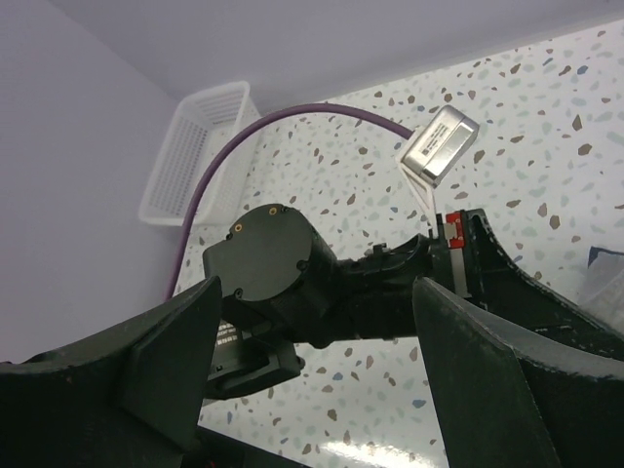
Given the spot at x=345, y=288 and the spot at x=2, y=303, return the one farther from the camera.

the spot at x=2, y=303

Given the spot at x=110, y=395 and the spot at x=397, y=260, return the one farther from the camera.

the spot at x=397, y=260

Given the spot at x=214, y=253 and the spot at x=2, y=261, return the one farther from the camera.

the spot at x=2, y=261

